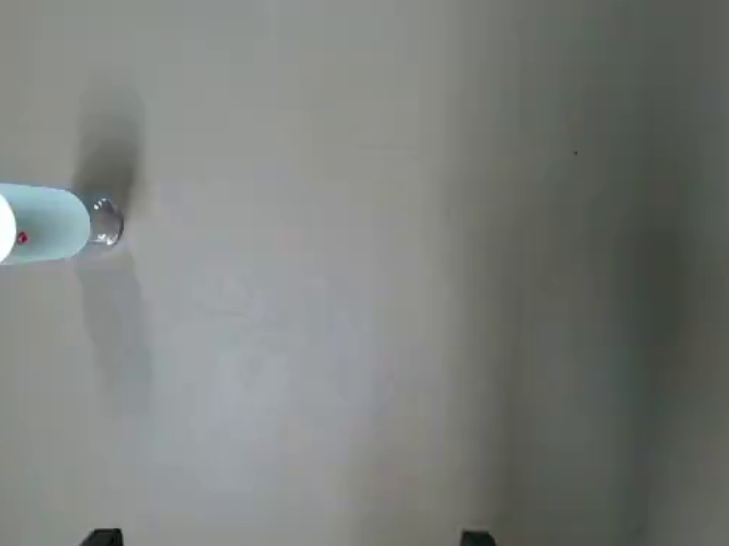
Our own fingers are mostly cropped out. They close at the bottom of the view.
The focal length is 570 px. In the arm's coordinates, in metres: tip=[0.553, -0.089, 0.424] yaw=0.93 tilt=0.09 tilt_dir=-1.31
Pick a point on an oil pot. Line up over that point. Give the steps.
Oil pot: at (12, 222)
Going straight down, the gripper lands at: (348, 321)
Error right in the image ≈ -0.227 m
Error up in the image ≈ 0.095 m
Image right, in the arm's axes = (cos(yaw), sin(yaw)) = (cos(0.93), sin(0.93)) = (0.598, 0.802)
Image up, in the arm's axes = (-sin(yaw), cos(yaw)) = (-0.802, 0.598)
Move = error right × image right + error up × image up = -0.227 × (0.598, 0.802) + 0.095 × (-0.802, 0.598) = (-0.212, -0.125) m
Goal = tip + move = (0.553, -0.089) + (-0.212, -0.125) = (0.341, -0.214) m
Distance to move = √((-0.212)² + (-0.125)²) = 0.246 m
Lined up to begin with (within 0.02 m)? 0.246 ≥ 0.02, so no
